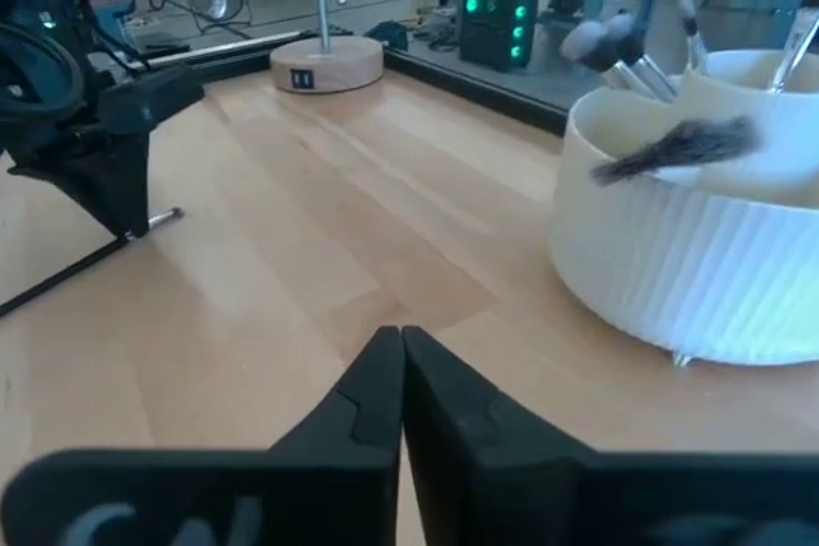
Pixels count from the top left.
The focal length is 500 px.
Query: So is the black handle at (41, 291) left of the fingers, or right of them?
Result: left
Query: am I lined up on the beige cup at (695, 241) to within 50 mm
(Y/N)
Result: N
Query: Tell me the along-axis distance from the gripper's tips to the black handle at (41, 291). Measure in millimetres.
Result: roughly 134 mm
